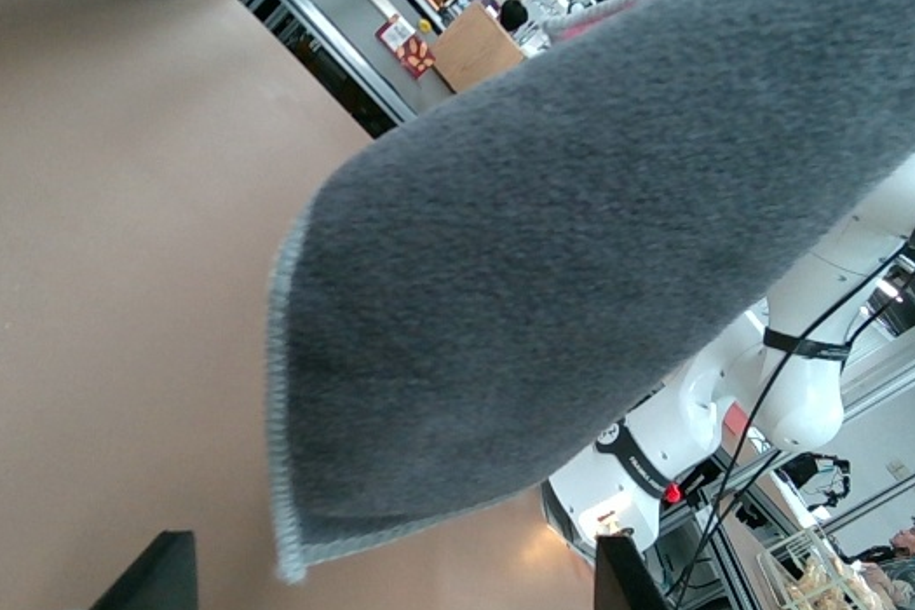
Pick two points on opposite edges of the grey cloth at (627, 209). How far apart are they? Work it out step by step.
Physical size: about 9.3 cm
Endpoints: (535, 57), (708, 342)
Apparent size = sqrt((708 - 535)^2 + (342 - 57)^2) = 333 px
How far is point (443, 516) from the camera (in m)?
0.230
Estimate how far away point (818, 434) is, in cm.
82.8
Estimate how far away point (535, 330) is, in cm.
18.1
